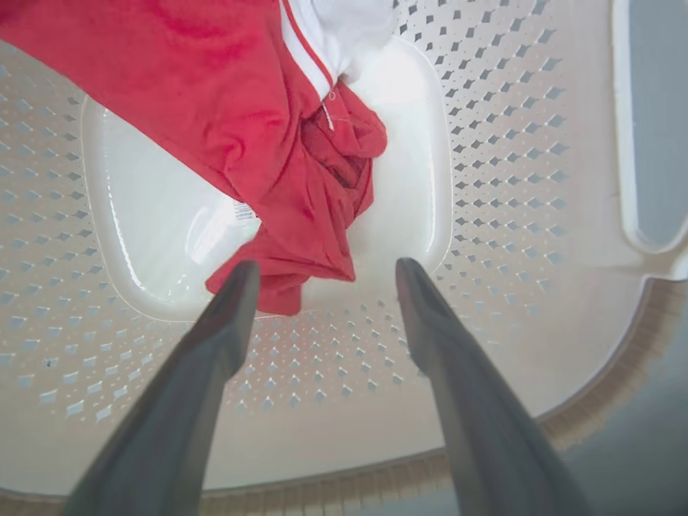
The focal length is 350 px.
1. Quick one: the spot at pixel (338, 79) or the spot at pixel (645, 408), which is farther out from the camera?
The spot at pixel (645, 408), it's more distant.
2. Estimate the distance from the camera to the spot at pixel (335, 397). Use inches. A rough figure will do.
Somewhere near 7 inches.
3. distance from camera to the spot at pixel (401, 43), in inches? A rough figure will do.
The depth is 9 inches.
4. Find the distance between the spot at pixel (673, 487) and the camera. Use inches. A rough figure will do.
Somewhere near 13 inches.
